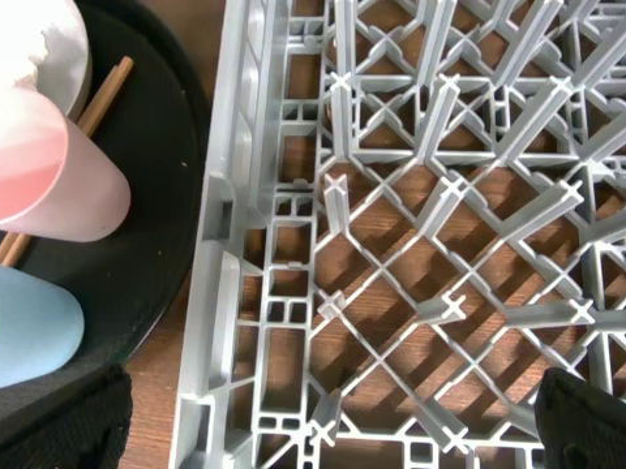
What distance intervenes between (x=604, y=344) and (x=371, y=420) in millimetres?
145

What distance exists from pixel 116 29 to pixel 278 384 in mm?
305

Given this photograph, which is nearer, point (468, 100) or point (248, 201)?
point (248, 201)

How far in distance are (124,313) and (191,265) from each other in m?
0.056

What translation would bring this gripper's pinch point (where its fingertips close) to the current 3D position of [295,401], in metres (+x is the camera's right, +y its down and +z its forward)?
(-0.015, 0.069, 0.168)

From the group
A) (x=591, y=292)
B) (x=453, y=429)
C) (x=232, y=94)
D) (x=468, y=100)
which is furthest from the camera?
(x=468, y=100)

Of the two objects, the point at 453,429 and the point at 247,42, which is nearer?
the point at 453,429

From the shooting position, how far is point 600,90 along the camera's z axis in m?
0.290

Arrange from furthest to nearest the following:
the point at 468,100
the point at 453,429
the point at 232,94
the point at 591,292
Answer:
the point at 468,100
the point at 591,292
the point at 232,94
the point at 453,429

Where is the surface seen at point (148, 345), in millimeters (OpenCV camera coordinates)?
(-107, 73, 280)

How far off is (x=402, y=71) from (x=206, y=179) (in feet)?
0.617

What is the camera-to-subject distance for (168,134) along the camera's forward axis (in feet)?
1.049

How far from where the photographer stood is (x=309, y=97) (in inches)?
12.50

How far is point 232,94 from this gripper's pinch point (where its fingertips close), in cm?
16.4

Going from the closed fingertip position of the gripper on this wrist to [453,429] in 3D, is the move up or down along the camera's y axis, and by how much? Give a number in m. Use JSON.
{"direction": "down", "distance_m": 0.051}

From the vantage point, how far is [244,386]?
0.862 ft

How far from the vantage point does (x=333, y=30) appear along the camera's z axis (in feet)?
1.043

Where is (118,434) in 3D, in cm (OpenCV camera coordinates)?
(-4.2, 4.3, 9.2)

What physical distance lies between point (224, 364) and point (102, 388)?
0.438 ft

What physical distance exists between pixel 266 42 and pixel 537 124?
0.567 feet

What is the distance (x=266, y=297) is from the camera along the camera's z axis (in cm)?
27.2

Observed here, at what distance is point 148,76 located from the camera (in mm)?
334

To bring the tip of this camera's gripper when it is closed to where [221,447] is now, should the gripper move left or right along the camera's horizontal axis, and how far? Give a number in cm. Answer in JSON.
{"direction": "left", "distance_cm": 4.7}

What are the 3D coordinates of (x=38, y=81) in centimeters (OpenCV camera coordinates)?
(-21.6, -12.1, 34.0)

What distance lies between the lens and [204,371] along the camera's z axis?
186 mm

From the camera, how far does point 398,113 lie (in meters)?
0.303

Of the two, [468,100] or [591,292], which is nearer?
[591,292]
